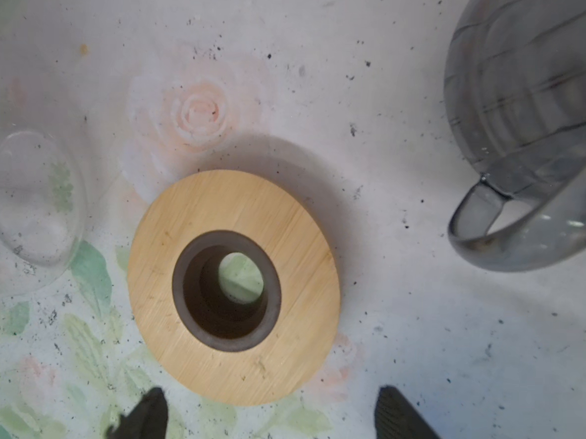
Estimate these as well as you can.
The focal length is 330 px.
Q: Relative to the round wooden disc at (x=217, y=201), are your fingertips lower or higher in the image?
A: Lower.
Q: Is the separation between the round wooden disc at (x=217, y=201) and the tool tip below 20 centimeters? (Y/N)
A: Y.
